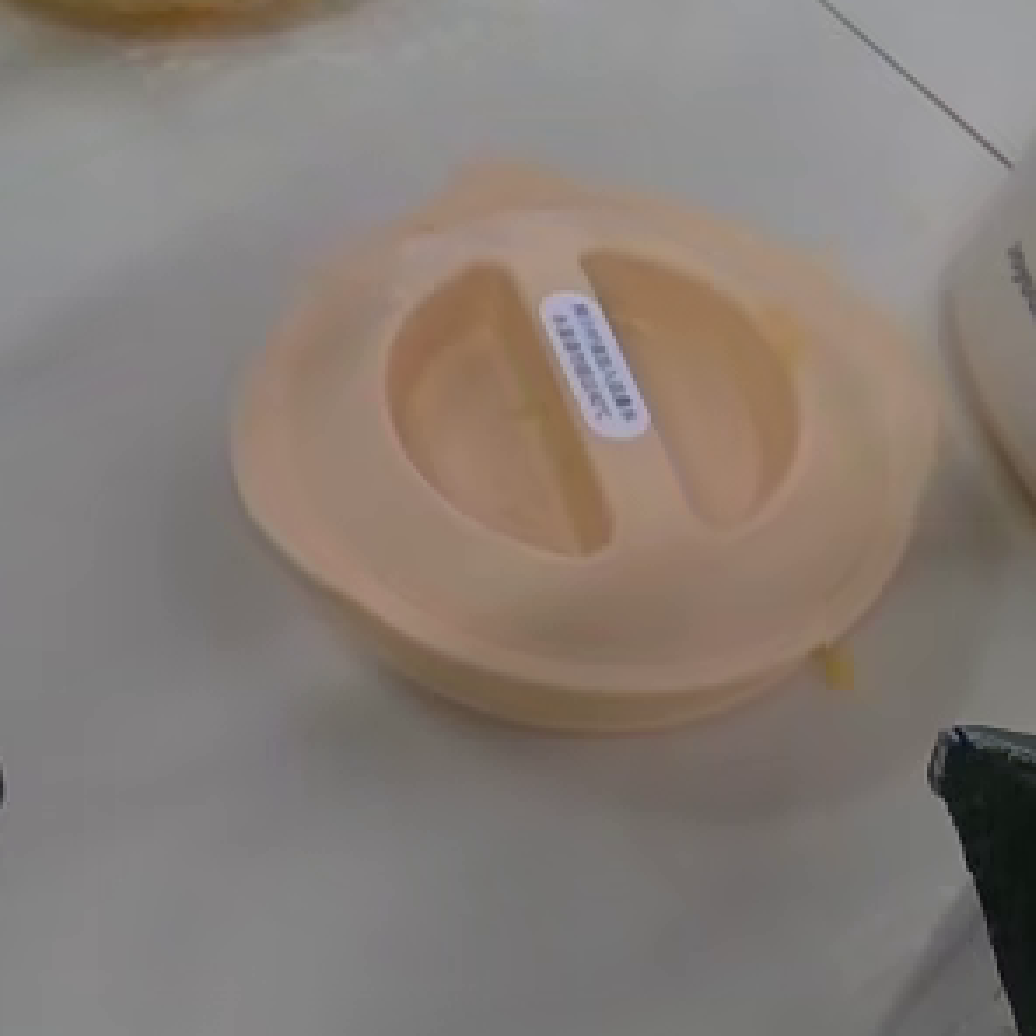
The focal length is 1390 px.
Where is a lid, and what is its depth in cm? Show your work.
Position in the image: (593, 453)
Opposite edges: (275, 336), (883, 579)
Span in pixels = sqrt((883 - 275)**2 + (579 - 336)**2) = 655 px
Real span ~ 12.8 cm
Depth = focal length * real span / span in pixels = 1390 * 12.8 / 655 = 27.2 cm
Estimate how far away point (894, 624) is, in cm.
27.5
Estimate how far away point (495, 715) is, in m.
0.260
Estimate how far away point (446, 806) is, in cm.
25.0
